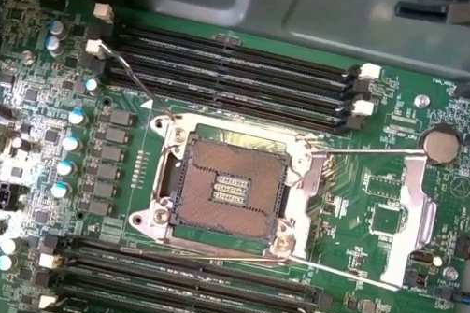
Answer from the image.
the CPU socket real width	2.3 inches
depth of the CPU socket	8.3 inches
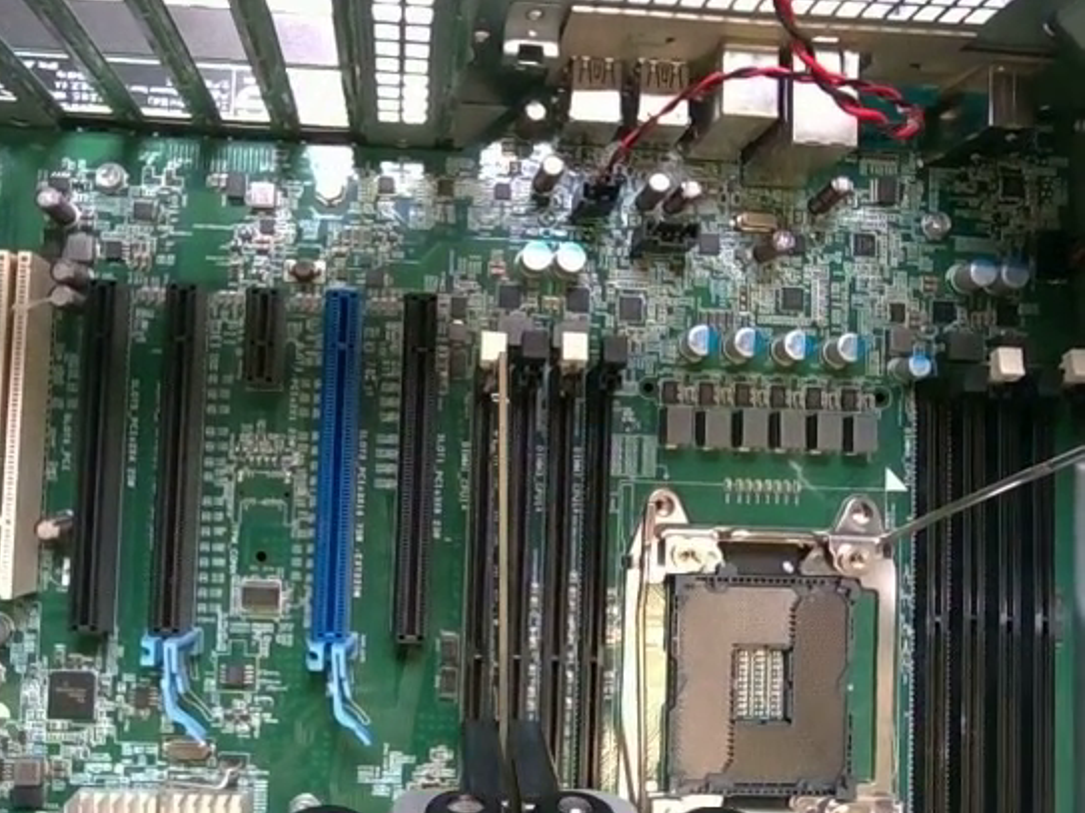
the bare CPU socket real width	1.9 inches
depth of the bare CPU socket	8.4 inches
